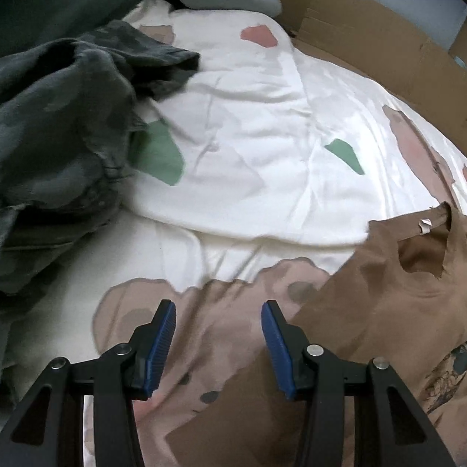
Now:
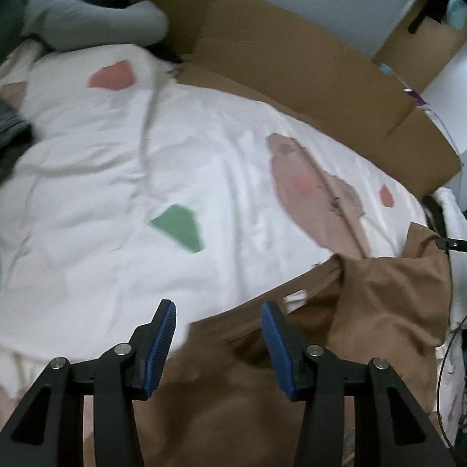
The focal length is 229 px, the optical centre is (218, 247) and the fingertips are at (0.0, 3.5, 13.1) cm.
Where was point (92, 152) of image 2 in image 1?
[264, 87]
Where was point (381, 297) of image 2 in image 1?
out of view
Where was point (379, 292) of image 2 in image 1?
out of view
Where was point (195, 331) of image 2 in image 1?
[377, 226]
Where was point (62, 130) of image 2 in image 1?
[226, 66]
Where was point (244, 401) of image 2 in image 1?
[401, 296]
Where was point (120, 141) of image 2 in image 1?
[285, 84]
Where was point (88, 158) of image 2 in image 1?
[261, 90]
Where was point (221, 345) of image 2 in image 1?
[393, 241]
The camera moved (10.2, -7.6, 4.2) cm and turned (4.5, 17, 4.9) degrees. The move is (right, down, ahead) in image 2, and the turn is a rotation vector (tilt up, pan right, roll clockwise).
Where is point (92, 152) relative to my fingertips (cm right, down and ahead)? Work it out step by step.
Same point in image 1: (264, 87)
Lens distortion: too large to triangulate
Depth by eye ≈ 20.1 cm
Right of the camera ≈ -13.3 cm
Down from the camera ≈ -10.1 cm
Offset = (right, down, depth) − fingertips = (-13.3, -10.1, 20.1) − (0.0, 3.5, 13.1) = (-13.3, -13.6, 7.0) cm
Is that point where the fingertips would close? no
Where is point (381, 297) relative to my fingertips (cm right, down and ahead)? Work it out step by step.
Same point in image 1: out of view, so can't triangulate
Depth by eye ≈ 23.4 cm
Right of the camera ≈ 21.0 cm
Down from the camera ≈ 6.5 cm
Offset = (right, down, depth) − fingertips = (21.0, 6.5, 23.4) − (0.0, 3.5, 13.1) = (21.0, 3.0, 10.3) cm
Is that point where the fingertips would close? no
